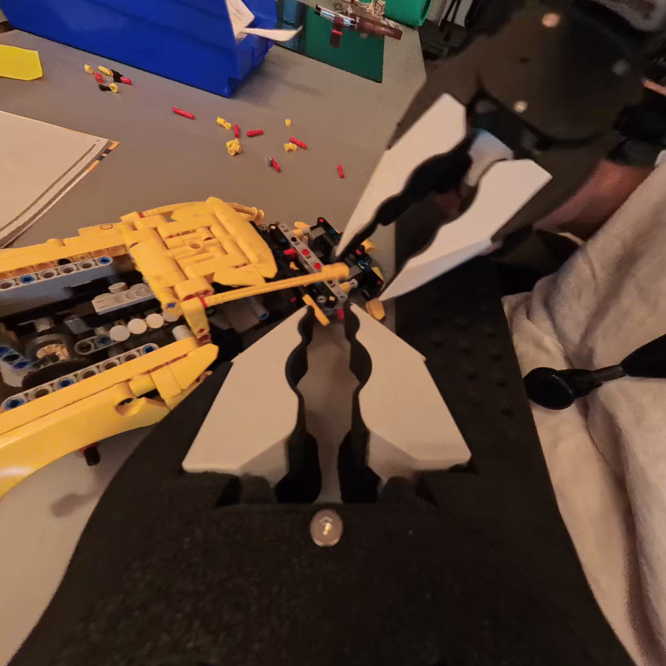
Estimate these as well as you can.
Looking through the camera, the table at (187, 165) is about 28 centimetres away.
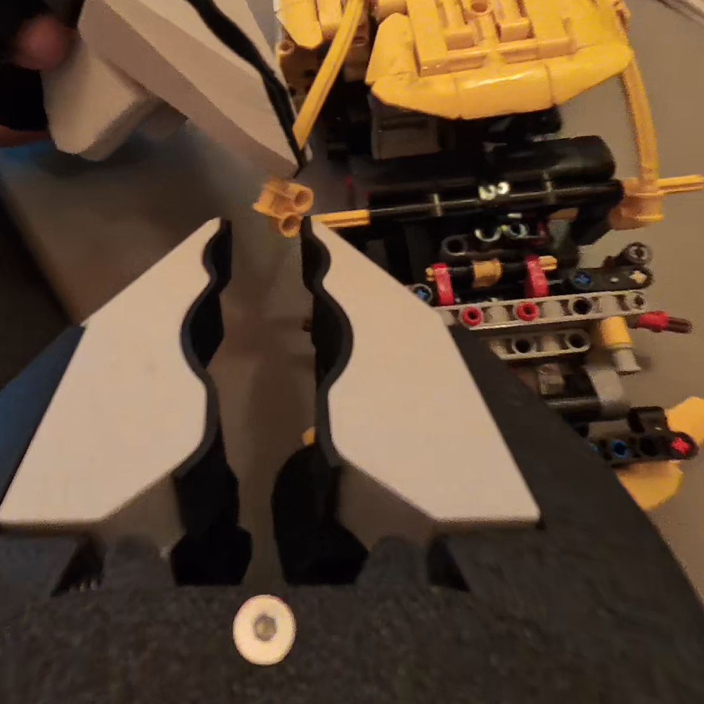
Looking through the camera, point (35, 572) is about 6 centimetres away.
